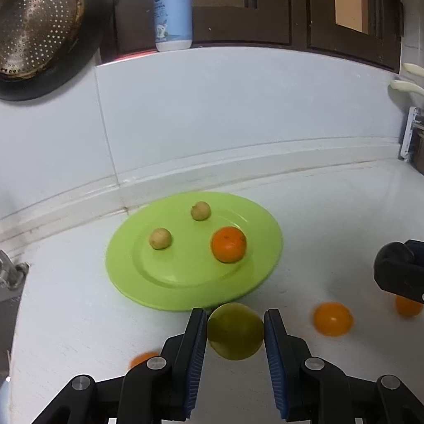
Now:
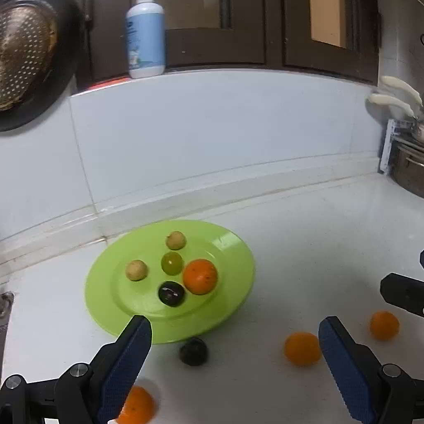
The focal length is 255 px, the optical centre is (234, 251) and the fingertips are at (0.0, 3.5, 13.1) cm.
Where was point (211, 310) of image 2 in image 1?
[237, 279]
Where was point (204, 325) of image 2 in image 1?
[230, 294]
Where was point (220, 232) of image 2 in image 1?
[246, 204]
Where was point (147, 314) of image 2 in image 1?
[172, 282]
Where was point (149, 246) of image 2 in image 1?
[174, 216]
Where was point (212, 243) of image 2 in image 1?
[238, 215]
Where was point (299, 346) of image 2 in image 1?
[330, 317]
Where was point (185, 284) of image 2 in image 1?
[212, 252]
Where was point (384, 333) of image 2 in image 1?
[408, 310]
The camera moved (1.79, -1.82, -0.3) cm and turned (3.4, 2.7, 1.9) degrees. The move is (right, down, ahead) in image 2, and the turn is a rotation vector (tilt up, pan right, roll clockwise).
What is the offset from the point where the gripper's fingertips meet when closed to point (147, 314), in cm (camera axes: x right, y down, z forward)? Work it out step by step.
Same point in image 1: (172, 282)
Lens distortion: too large to triangulate
Depth ~ 26.9 cm
Right of the camera ~ -9.9 cm
Down from the camera ~ 7.1 cm
Offset = (right, down, depth) - fingertips = (-9.9, 7.1, 26.9) - (0.0, 3.5, 13.1) = (-9.9, 3.6, 13.8) cm
Between the fingers? no
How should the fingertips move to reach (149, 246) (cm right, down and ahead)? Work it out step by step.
Same point in image 1: (174, 216)
Lens distortion: too large to triangulate
Depth ~ 36.0 cm
Right of the camera ~ -12.5 cm
Down from the camera ~ -0.7 cm
Offset = (right, down, depth) - fingertips = (-12.5, -0.7, 36.0) - (0.0, 3.5, 13.1) = (-12.5, -4.2, 22.9) cm
Between the fingers? no
